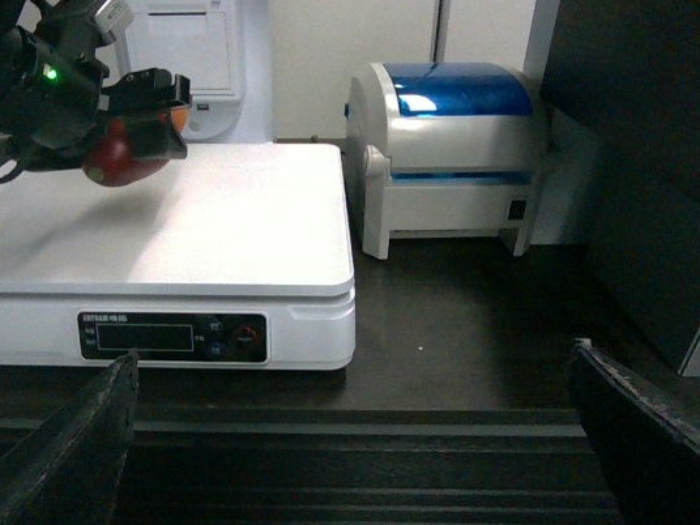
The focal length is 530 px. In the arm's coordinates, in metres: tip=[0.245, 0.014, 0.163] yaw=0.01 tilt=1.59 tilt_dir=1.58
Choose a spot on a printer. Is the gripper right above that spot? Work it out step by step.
Printer: at (447, 137)
Going straight down, the gripper lands: below the image
Offset right in the image ≈ 0.122 m
Offset up in the image ≈ 0.395 m
Image right, in the arm's axes = (cos(yaw), sin(yaw)) = (cos(0.01), sin(0.01)) = (1.000, 0.010)
Image up, in the arm's axes = (-sin(yaw), cos(yaw)) = (-0.010, 1.000)
Move = offset right × image right + offset up × image up = 0.122 × (1.000, 0.010) + 0.395 × (-0.010, 1.000) = (0.118, 0.396) m
Goal = tip + move = (0.245, 0.014) + (0.118, 0.396) = (0.363, 0.410) m
Distance to move = √(0.118² + 0.396²) = 0.413 m
Lined up (within 0.02 m)? 0.413 ≥ 0.02, so no
